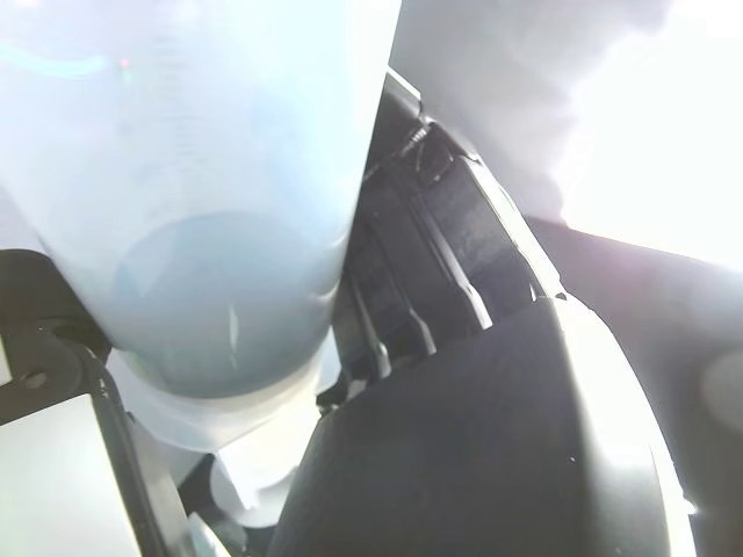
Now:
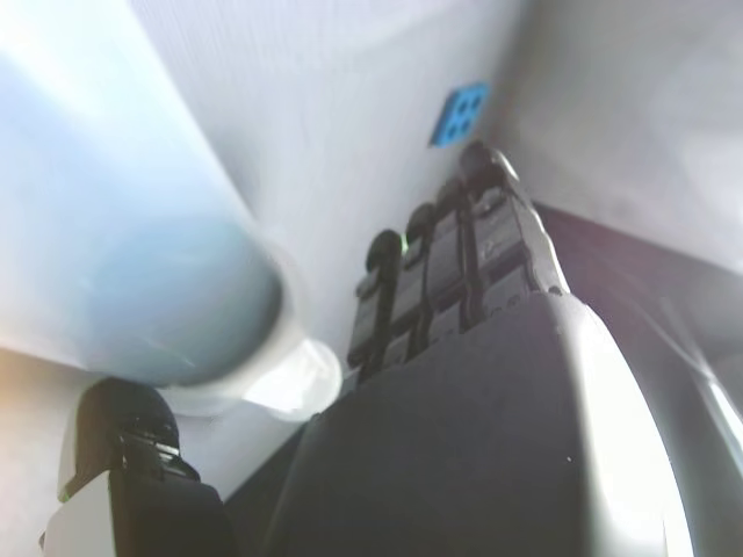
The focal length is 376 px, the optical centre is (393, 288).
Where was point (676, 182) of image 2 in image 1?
[495, 156]
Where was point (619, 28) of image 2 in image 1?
[414, 33]
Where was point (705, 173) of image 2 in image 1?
[513, 145]
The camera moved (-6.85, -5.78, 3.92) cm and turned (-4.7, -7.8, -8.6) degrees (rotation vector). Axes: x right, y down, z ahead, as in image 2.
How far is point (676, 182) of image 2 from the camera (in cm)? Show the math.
Same point in image 1: (495, 156)
Lens distortion: small
Without the rotation = (495, 156) rotated by (4.7, 7.8, 8.6) degrees = (580, 135)
Shift in x = 580 − 676 = -96 px
Pixels from centre = 580 − 393 = 187 px
Depth = (focal length × move right − pixels from centre × move ahead) / shift = (376 × (-6.85) − 187 × 3.92) / (-96) = (-2575.6 − 733.04) / (-96) = -3308.64 / (-96) = 34.5 cm
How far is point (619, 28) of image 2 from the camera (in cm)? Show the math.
Same point in image 1: (414, 33)
Lens distortion: small
Without the rotation = (414, 33) rotated by (4.7, 7.8, 8.6) degrees = (513, -11)
Shift in x = 513 − 619 = -106 px
Pixels from centre = 513 − 393 = 120 px
Depth = (focal length × move right − pixels from centre × move ahead) / shift = (376 × (-6.85) − 120 × 3.92) / (-106) = (-2575.6 − 470.4) / (-106) = -3046 / (-106) = 28.7 cm
